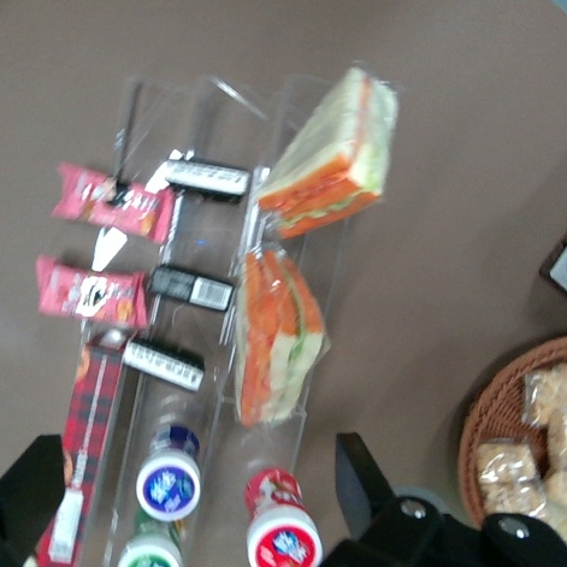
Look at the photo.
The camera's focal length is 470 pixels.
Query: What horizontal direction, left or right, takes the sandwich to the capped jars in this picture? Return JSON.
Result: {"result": "left"}
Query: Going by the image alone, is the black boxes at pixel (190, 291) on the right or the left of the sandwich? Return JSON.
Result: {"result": "left"}
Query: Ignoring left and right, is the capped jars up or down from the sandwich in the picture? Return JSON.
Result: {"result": "down"}
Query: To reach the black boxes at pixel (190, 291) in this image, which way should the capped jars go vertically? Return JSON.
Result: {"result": "up"}
